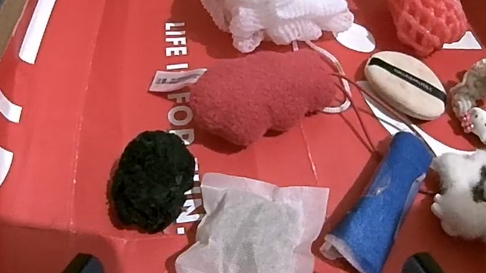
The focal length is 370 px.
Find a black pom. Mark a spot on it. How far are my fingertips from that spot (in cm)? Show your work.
Where the fingertips would meet: at (252, 247), depth ≈ 13.1 cm
Black pom: at (153, 176), depth ≈ 13.7 cm
Ahead = object depth − fingertip depth = 13.7 − 13.1 = 0.6 cm
Right of the fingertips ≈ -3.8 cm
Down from the fingertips ≈ -2.6 cm
Total distance = √(ahead² + right² + down²) = √(0.6² + (-3.8)² + (-2.6)²) = 4.6 cm
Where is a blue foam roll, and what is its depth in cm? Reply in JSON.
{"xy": [365, 235], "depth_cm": 14.5}
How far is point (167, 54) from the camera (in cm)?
21.3
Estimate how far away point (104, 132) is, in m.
0.17
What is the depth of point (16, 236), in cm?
12.2
